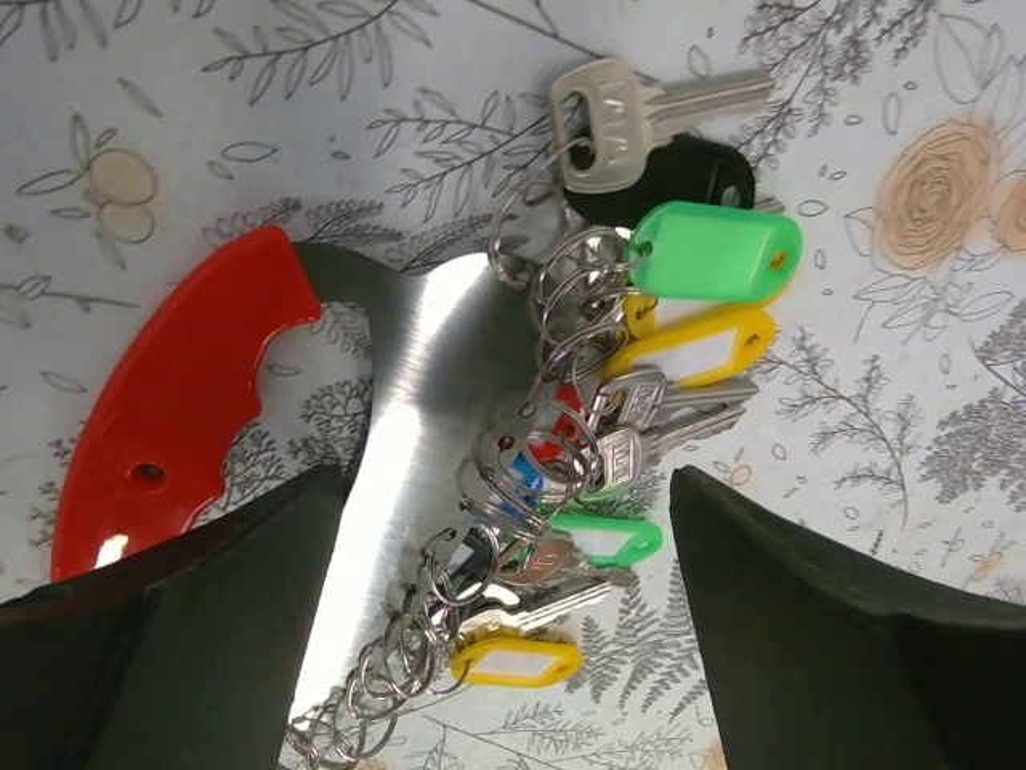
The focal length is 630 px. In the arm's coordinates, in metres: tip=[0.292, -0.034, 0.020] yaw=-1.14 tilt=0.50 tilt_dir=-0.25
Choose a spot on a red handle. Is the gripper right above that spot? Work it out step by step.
Red handle: pixel (177, 385)
Where the gripper would land: (493, 458)
Offset right in the picture: about -0.064 m
Offset up in the picture: about 0.031 m
Picture right, in the arm's axes = (cos(yaw), sin(yaw)) = (cos(-1.14), sin(-1.14)) = (0.418, -0.909)
Picture up, in the arm's axes = (-sin(yaw), cos(yaw)) = (0.909, 0.418)
Move = offset right * picture right + offset up * picture up = -0.064 * (0.418, -0.909) + 0.031 * (0.909, 0.418) = (0.001, 0.071) m
Goal = tip + move = (0.292, -0.034) + (0.001, 0.071) = (0.293, 0.037) m
Length of the move = sqrt(0.001^2 + 0.071^2) = 0.071 m
Lined up (within 0.02 m)? 0.071 >= 0.02, so no
